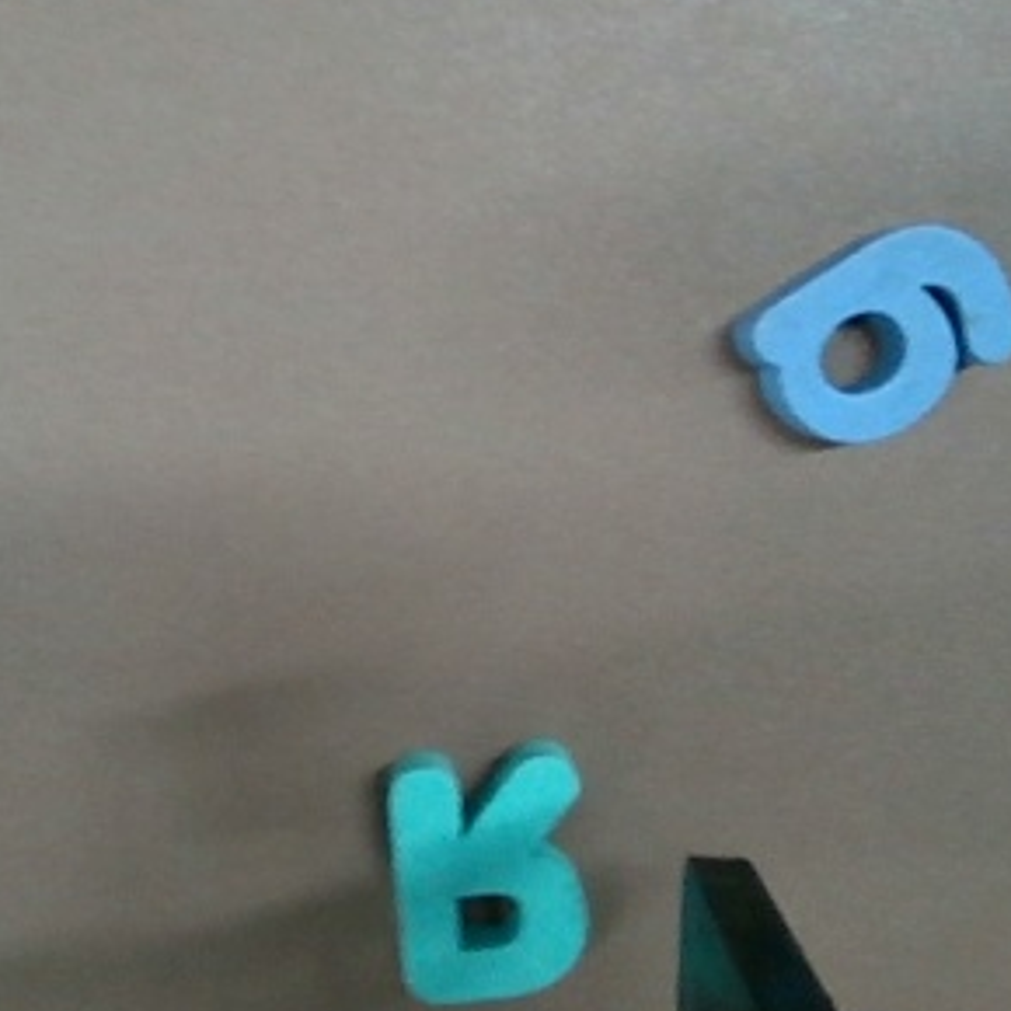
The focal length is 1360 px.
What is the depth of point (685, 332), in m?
0.18
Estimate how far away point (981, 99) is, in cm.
17.9
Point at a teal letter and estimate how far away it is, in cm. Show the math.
Position in the image: (486, 873)
Opposite edges: (480, 788), (501, 999)
Span in the image = √((501 − 480)² + (999 − 788)²) = 212 px
Real span ≈ 2.9 cm
Depth = focal length × real span / span in the image = 1360 × 2.9 / 212 = 18.6 cm
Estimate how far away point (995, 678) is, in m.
0.19
